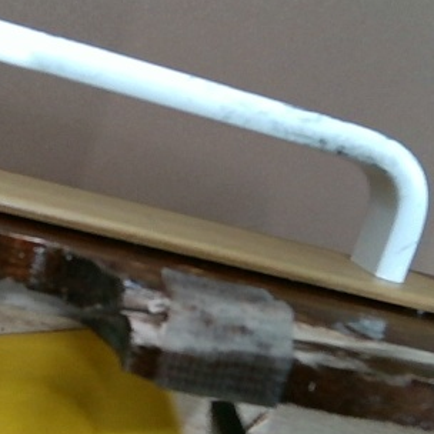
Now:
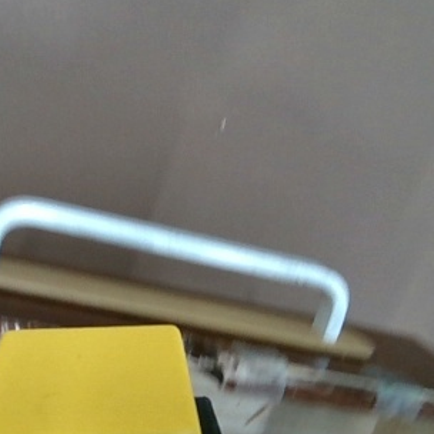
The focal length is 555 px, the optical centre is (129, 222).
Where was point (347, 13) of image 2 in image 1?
out of view
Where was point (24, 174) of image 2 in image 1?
out of view
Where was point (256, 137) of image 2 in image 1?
[261, 3]
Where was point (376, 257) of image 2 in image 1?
out of view
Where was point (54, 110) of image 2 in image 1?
out of view
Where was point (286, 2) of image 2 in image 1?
out of view
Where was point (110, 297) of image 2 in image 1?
out of view
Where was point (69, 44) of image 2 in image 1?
out of view
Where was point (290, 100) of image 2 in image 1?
out of view
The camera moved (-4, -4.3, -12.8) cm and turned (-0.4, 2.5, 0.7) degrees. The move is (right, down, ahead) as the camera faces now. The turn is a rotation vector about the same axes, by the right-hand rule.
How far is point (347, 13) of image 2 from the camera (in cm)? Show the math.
In image 1: out of view, so can't triangulate
Depth by eye ≈ 35.9 cm
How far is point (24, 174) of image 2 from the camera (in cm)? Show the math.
In image 1: out of view, so can't triangulate
Depth by eye ≈ 36.2 cm
